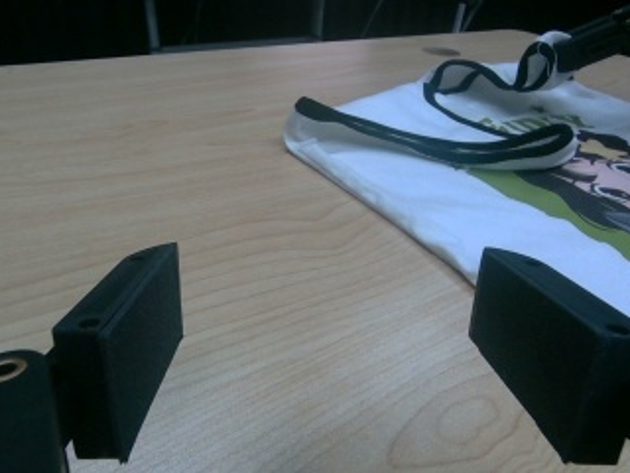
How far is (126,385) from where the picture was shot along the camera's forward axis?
69mm

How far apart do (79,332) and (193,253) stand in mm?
139

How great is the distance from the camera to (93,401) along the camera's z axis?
0.209ft

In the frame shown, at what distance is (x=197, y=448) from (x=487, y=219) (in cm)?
18.5

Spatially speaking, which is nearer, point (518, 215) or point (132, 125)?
point (518, 215)

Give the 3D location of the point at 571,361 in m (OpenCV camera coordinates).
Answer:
(0.041, 0.020, 0.071)

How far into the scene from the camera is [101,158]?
265 mm

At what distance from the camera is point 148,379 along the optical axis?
0.079m

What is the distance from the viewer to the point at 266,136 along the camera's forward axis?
0.309 m

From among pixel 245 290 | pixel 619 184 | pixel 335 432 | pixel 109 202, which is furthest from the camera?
pixel 619 184

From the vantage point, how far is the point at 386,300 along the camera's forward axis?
0.184 m

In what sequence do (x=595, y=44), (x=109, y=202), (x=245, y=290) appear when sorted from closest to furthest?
1. (x=245, y=290)
2. (x=109, y=202)
3. (x=595, y=44)

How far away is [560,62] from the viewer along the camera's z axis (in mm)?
337

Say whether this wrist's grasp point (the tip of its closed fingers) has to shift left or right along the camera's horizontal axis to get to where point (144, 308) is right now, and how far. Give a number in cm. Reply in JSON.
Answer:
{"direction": "left", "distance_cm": 3.3}

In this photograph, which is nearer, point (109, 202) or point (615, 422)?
point (615, 422)

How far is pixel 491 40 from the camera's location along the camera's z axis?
0.642 m

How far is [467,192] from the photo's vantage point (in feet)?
0.857

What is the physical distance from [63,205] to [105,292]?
178 mm

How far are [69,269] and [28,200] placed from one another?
2.77 inches

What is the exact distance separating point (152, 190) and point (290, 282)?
0.108 metres

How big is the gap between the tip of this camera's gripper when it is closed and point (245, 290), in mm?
76

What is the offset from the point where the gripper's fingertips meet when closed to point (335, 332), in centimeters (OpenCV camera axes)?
(0.6, 3.0, 5.4)

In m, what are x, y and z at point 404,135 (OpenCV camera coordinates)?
(0.061, -0.069, 0.297)

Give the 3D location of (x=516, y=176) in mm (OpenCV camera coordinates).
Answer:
(129, -39, 283)

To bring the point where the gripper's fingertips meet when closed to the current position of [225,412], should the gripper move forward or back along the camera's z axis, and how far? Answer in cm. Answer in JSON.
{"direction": "forward", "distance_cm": 2.2}

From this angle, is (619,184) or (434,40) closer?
(619,184)

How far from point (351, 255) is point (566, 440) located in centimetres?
13.9
